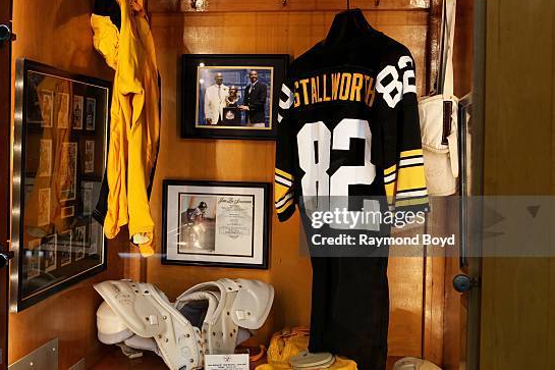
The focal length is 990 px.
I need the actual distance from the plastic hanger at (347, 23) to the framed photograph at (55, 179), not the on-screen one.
About 0.92 m.
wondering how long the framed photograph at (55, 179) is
About 0.62 m.
